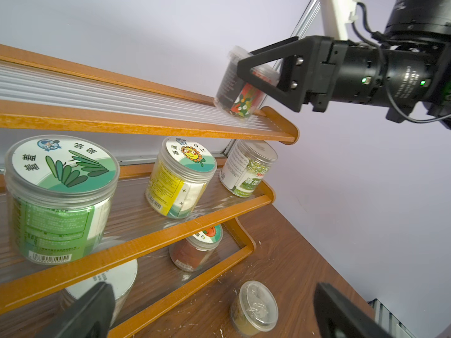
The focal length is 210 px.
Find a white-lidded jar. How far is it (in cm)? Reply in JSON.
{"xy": [184, 169], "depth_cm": 26.8}
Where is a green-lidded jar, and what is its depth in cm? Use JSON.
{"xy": [62, 171], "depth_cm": 17.7}
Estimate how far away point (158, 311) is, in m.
0.332
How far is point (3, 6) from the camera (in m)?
0.309
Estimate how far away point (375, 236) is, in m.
0.635
